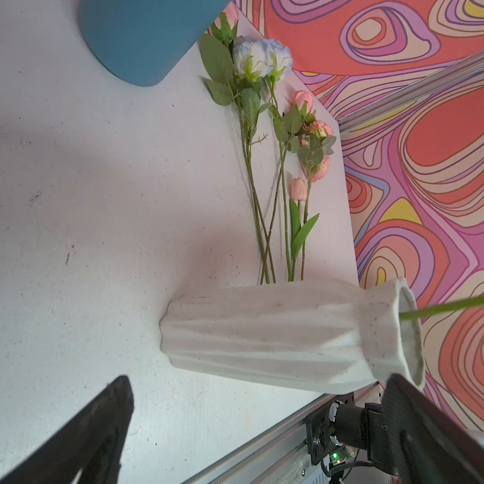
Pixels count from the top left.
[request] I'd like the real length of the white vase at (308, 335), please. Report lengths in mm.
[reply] 239 millimeters.
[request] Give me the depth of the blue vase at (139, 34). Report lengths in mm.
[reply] 261 millimeters.
